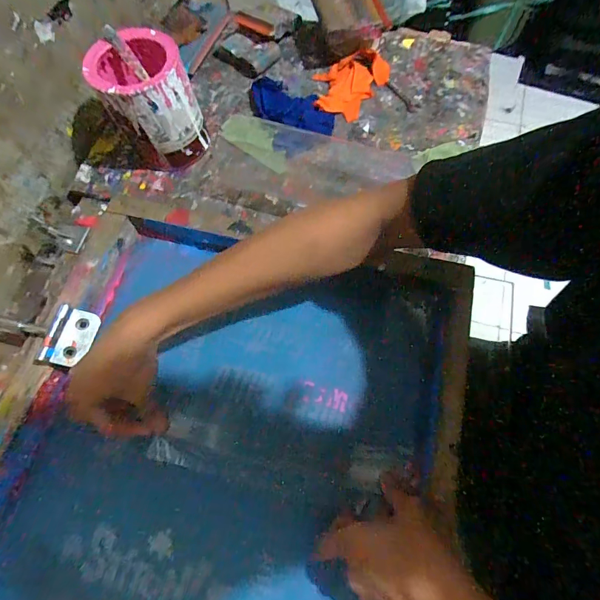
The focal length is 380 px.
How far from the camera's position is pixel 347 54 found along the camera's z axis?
0.62 m

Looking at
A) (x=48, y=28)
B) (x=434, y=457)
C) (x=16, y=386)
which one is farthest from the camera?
(x=48, y=28)

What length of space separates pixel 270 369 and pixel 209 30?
56.6 cm

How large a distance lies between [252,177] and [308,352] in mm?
260

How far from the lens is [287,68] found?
62.4 centimetres

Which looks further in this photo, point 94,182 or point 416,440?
point 94,182

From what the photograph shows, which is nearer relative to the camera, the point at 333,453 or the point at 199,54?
the point at 333,453

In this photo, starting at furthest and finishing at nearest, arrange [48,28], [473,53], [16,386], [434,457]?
[473,53] → [48,28] → [16,386] → [434,457]

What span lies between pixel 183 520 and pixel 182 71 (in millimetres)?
502

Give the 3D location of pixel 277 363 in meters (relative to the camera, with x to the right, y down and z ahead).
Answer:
(-0.024, 0.071, 0.449)

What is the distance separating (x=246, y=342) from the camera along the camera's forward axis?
1.502ft

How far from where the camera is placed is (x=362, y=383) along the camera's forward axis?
1.409ft

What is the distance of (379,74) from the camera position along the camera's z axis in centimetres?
58.5

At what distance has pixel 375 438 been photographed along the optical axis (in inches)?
15.88

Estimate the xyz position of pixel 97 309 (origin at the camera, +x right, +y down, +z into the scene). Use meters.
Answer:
(-0.228, 0.009, 0.453)

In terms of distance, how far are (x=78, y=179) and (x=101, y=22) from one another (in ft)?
0.71

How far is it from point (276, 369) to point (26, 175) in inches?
16.18

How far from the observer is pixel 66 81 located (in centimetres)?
52.0

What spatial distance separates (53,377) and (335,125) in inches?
19.03

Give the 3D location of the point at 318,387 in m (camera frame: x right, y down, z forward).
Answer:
(0.022, 0.097, 0.434)

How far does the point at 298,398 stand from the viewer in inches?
17.07

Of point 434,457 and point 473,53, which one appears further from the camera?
point 473,53

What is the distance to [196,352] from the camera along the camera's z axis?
17.86 inches
